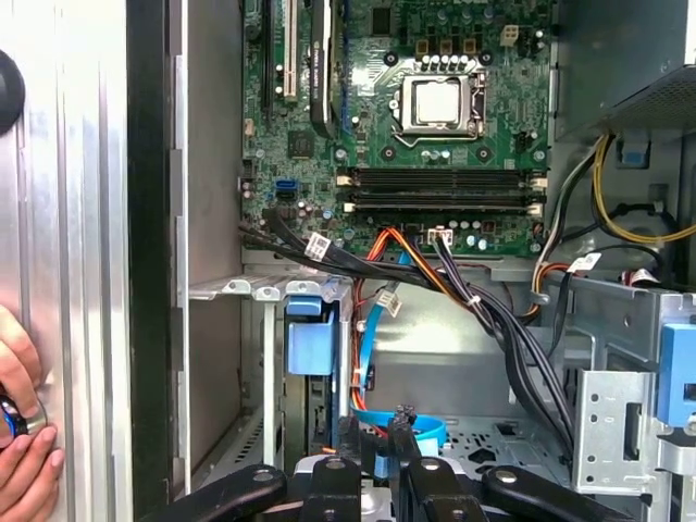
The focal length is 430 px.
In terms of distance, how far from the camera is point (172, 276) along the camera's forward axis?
0.206 metres

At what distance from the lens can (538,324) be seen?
0.338 meters

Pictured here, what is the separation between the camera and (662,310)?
0.654 feet

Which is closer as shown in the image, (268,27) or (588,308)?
(588,308)

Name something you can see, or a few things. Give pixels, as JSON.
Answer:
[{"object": "blue cable", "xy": [381, 469]}]

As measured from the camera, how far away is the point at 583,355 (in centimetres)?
34.3

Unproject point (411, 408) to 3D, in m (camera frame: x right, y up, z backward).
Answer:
(0.053, -0.118, -0.357)

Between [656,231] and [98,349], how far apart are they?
0.493m

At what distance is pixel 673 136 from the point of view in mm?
326

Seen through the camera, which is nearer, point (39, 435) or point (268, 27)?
point (268, 27)

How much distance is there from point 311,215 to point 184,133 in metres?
0.158

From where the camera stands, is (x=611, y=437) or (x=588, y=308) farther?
(x=588, y=308)

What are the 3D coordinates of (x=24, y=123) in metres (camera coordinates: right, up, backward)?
(-0.294, 0.129, -0.386)

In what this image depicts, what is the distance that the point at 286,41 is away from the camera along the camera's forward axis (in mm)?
333

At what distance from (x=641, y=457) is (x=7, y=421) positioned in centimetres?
47.5

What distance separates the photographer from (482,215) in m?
0.343

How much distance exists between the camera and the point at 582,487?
205 millimetres

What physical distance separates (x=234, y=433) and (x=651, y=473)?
26.4 cm
